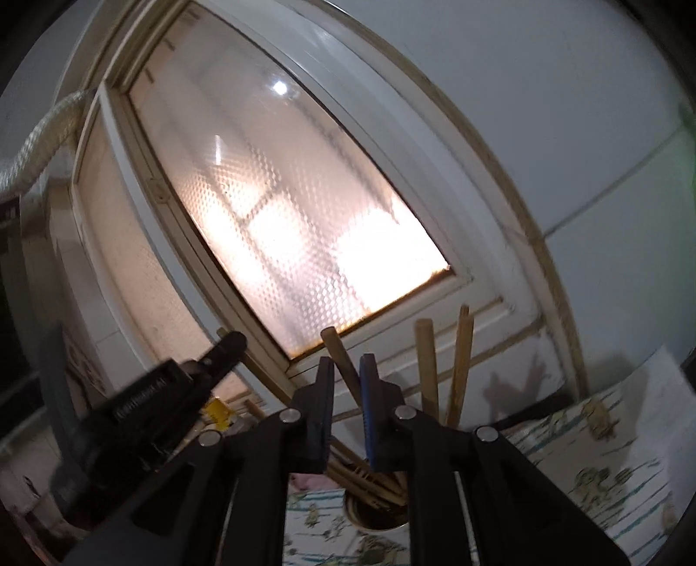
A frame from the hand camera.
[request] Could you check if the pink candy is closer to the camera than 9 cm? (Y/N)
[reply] I don't see a pink candy.
[request] Farther one, the spot at (507, 205) or the spot at (349, 269)?
[reply] the spot at (349, 269)
[request] Which is nearer to the camera, would you say: the spot at (509, 167) or the holder?
[reply] the spot at (509, 167)
